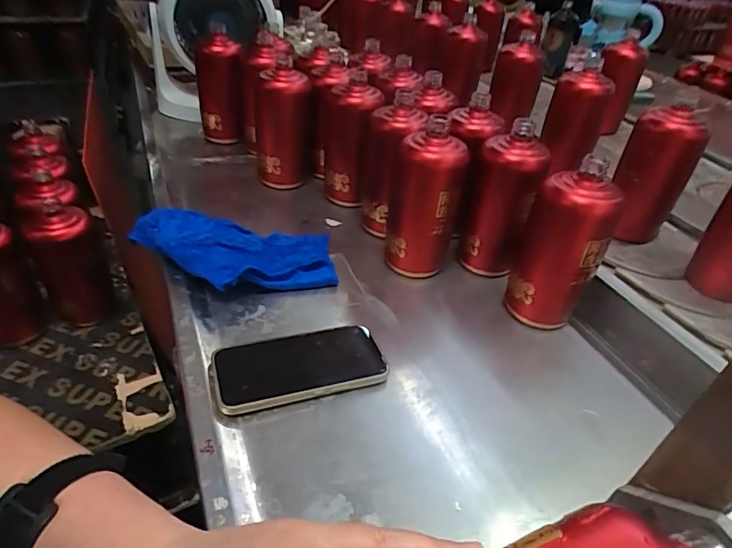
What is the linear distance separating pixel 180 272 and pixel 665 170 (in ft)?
1.923

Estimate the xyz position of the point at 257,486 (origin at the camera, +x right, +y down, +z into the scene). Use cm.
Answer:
(-8.2, 16.1, 36.0)

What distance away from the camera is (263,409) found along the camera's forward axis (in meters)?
0.411

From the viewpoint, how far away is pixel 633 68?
0.897m

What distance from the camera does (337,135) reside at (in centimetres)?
64.7

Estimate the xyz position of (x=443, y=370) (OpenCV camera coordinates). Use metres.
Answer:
(0.077, 0.096, 0.474)

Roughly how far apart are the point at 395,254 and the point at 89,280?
438 mm

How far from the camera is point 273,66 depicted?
0.630 meters

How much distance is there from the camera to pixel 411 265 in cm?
57.8

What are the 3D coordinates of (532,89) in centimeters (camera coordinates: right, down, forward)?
(31.3, -34.8, 89.9)

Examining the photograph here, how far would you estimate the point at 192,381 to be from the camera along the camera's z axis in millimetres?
422

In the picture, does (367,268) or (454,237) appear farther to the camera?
(454,237)

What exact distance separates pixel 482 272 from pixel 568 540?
403 mm

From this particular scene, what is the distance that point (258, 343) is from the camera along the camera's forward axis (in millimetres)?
467

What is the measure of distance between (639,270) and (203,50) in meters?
0.704

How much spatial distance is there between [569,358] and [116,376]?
555 mm

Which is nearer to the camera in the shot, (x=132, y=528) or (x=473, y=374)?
(x=132, y=528)

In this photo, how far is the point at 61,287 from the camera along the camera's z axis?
671mm

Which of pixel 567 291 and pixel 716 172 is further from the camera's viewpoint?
pixel 716 172

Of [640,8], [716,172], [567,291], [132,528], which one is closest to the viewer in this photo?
[132,528]

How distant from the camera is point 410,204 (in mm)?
574

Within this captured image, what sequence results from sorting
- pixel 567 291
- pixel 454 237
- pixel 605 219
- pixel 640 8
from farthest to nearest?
pixel 640 8 → pixel 454 237 → pixel 567 291 → pixel 605 219

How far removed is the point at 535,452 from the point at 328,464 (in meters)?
0.178
